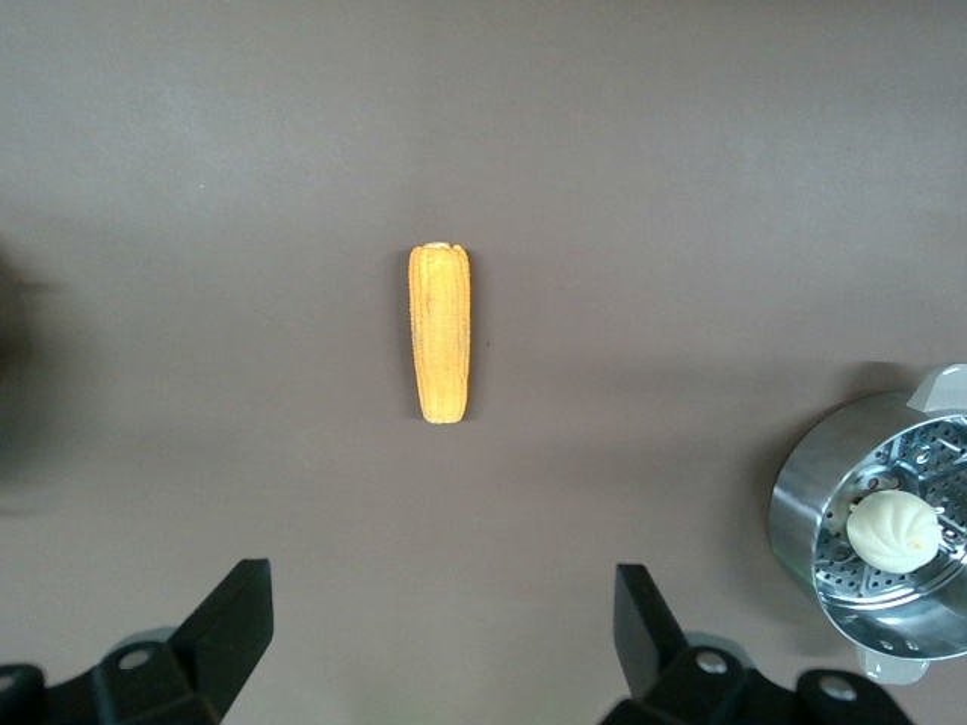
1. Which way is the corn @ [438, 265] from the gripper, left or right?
Left
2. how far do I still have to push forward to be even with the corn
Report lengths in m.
0.324 m
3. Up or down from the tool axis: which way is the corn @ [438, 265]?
Up
